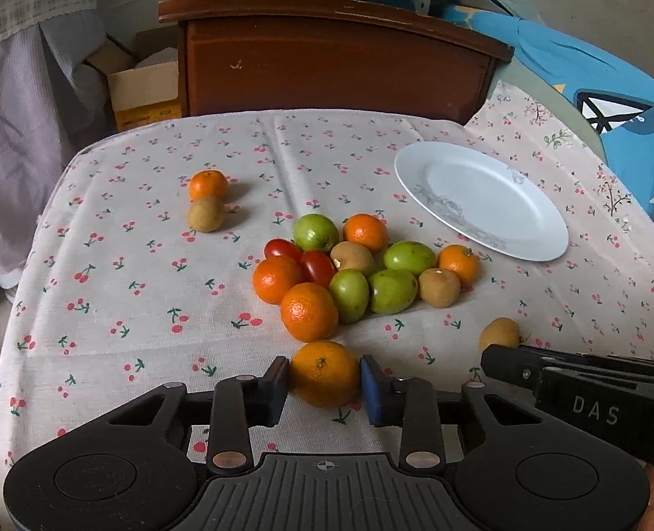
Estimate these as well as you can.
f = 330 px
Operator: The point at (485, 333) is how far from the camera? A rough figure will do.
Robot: approx. 19 centimeters
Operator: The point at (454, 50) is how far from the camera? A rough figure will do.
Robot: approx. 38 centimeters
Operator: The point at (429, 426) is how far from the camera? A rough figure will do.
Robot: approx. 7 centimeters
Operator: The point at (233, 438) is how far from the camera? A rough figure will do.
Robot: approx. 7 centimeters
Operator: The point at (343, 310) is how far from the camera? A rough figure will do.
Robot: approx. 18 centimeters
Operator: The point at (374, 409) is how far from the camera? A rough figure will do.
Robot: approx. 10 centimeters
